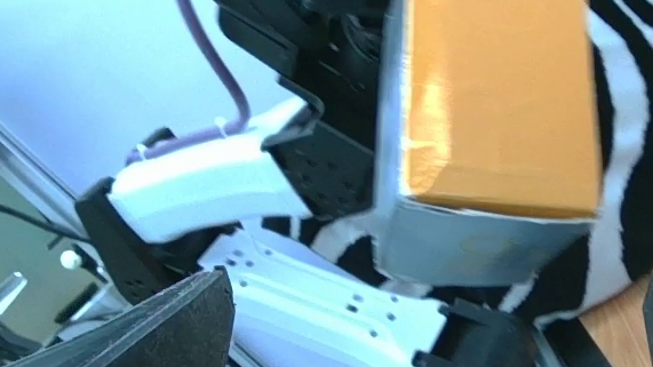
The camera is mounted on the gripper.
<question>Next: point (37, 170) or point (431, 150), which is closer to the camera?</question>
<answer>Point (431, 150)</answer>
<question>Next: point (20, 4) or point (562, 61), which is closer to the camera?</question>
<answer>Point (562, 61)</answer>
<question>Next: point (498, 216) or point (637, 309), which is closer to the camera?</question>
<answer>Point (498, 216)</answer>
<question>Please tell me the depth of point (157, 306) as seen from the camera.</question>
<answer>12.9 cm</answer>
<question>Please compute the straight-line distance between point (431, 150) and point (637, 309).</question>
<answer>56.6 cm</answer>
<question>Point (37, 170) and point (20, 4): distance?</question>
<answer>16.6 cm</answer>
